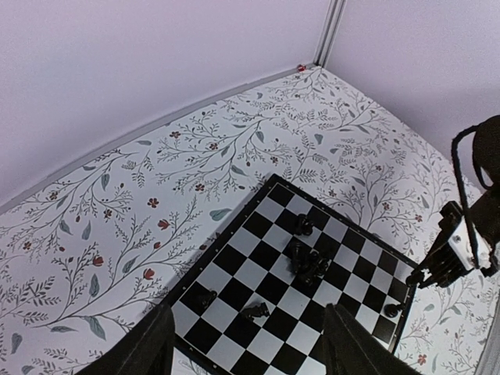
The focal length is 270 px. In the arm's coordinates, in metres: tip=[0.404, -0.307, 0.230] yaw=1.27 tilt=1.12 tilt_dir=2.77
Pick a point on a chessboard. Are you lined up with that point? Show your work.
Chessboard: pixel (247, 308)
Spot straight below the gripper: (222, 347)
Offset right in the image ≈ 0.027 m
Offset up in the image ≈ 0.045 m
Image right, in the arm's axes = (cos(yaw), sin(yaw)) = (cos(1.27), sin(1.27)) = (0.296, 0.955)
Image up, in the arm's axes = (-sin(yaw), cos(yaw)) = (-0.955, 0.296)
Move = offset right × image right + offset up × image up = 0.027 × (0.296, 0.955) + 0.045 × (-0.955, 0.296) = (-0.035, 0.039) m
Target = tip + move = (0.404, -0.307) + (-0.035, 0.039) = (0.369, -0.268) m
Length of the move = √((-0.035)² + 0.039²) = 0.052 m
Lined up (within 0.02 m)? 0.052 ≥ 0.02, so no
